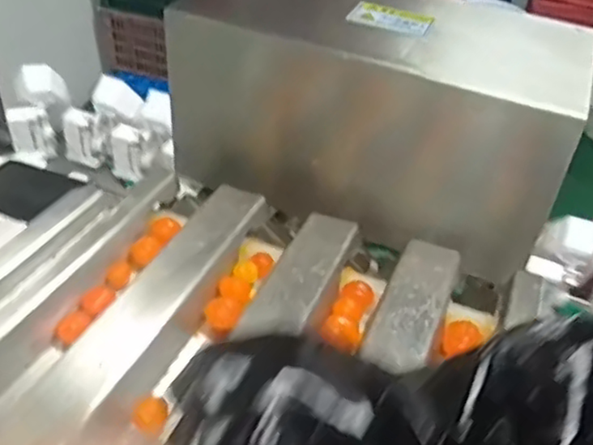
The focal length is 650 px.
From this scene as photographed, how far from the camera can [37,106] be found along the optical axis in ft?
3.702

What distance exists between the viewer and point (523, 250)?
2.372ft

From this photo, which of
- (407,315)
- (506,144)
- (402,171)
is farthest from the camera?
(402,171)

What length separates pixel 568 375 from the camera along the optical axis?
0.272m

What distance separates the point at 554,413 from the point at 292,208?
22.41 inches

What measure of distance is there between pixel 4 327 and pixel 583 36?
62.5cm

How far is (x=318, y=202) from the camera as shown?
78.7 centimetres

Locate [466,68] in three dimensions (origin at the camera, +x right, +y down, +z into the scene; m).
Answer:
(0.166, -0.150, 0.629)

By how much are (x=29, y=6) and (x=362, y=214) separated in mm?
1951

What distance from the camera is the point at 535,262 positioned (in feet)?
3.043

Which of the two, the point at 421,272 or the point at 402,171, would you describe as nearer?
the point at 421,272

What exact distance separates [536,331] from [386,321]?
228mm

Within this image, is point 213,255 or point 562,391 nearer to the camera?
point 562,391

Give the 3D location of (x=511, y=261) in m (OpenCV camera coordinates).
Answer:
(0.248, 0.045, 0.735)

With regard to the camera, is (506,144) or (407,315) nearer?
(407,315)

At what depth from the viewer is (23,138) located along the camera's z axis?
1.135 meters

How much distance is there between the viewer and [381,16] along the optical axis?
2.214 feet

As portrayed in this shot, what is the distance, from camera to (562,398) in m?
0.267

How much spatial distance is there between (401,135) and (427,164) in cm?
4.6

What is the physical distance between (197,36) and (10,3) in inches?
74.09

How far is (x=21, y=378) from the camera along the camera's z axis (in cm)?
50.2

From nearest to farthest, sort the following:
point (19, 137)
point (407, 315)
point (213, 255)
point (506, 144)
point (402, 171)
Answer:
1. point (407, 315)
2. point (213, 255)
3. point (506, 144)
4. point (402, 171)
5. point (19, 137)

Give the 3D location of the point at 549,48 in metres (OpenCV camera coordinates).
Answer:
(0.260, -0.178, 0.658)
